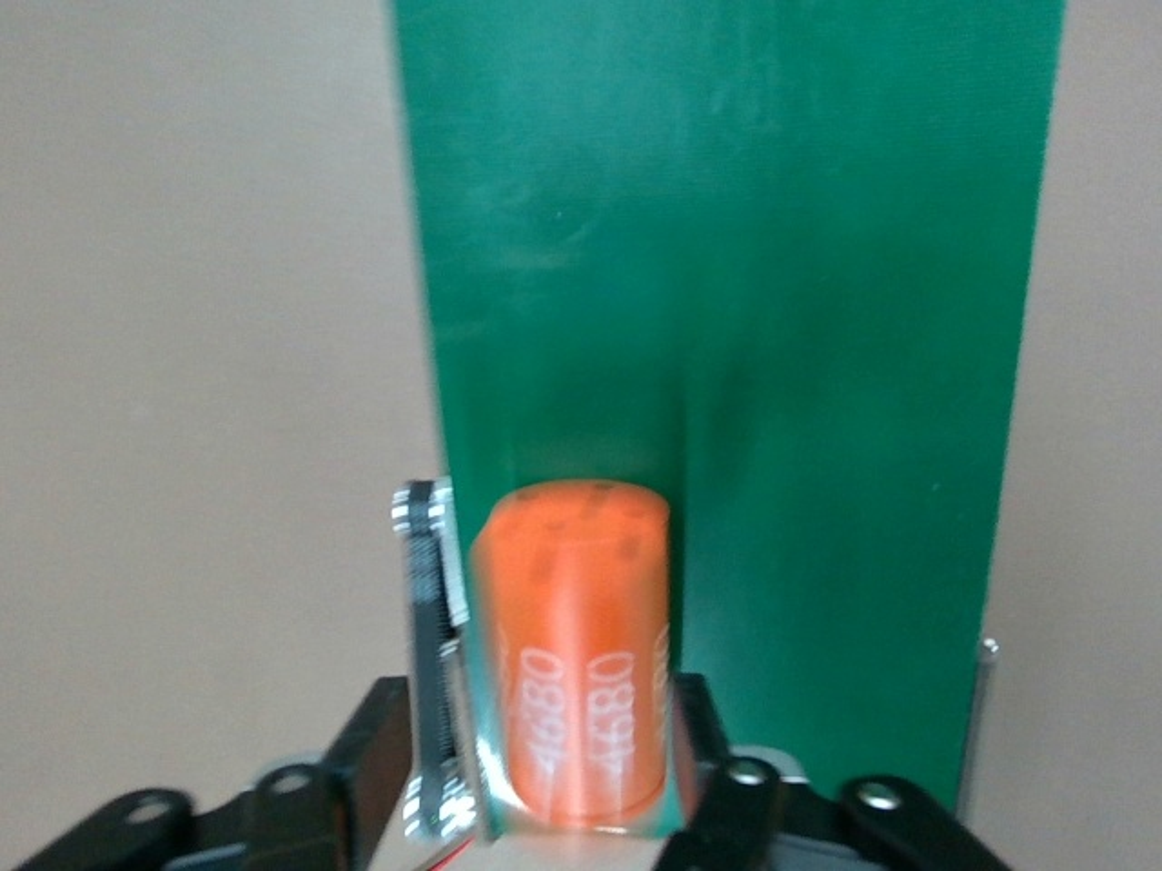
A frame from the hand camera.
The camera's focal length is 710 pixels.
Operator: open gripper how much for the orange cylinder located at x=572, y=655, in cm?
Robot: Approx. 3.7 cm
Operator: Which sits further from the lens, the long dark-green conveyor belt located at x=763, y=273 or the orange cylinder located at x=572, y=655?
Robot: The long dark-green conveyor belt
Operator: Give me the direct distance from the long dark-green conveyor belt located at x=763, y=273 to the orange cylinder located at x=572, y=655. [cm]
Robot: Approx. 9.9 cm
